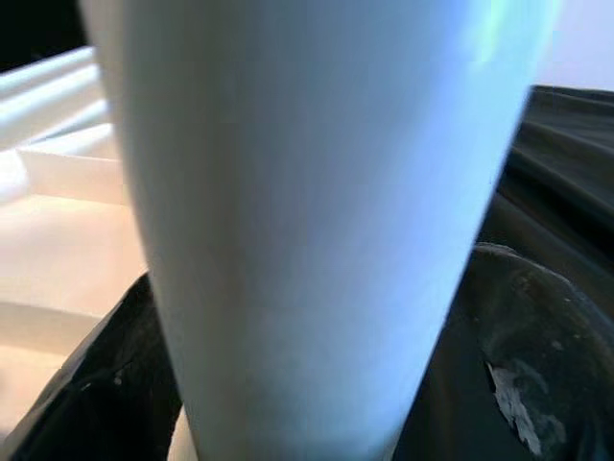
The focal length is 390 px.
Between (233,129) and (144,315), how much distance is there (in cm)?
4.1

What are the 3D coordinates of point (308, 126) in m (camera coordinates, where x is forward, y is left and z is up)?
(0.040, 0.000, 0.010)

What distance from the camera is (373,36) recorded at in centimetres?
3.5

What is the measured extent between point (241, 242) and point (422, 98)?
26mm

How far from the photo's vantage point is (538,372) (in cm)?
6.1

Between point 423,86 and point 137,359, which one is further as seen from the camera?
point 137,359

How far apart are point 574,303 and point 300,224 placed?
46 millimetres

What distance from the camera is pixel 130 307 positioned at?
67 millimetres

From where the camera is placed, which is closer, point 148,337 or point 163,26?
point 163,26

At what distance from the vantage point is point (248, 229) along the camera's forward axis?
0.146 ft

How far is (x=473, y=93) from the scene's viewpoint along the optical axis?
6.5 cm

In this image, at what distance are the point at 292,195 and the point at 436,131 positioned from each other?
0.85 inches

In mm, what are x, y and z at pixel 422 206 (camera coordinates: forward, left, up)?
(48, -14, 2)

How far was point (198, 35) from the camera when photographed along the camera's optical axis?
3.4 centimetres

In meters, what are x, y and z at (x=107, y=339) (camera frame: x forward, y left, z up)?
(0.062, 0.032, -0.018)

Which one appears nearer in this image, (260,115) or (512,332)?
(260,115)

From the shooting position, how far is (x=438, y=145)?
2.06 inches

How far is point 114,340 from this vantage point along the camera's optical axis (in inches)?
2.43

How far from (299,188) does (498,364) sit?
48mm

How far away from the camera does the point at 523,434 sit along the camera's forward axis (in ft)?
0.191
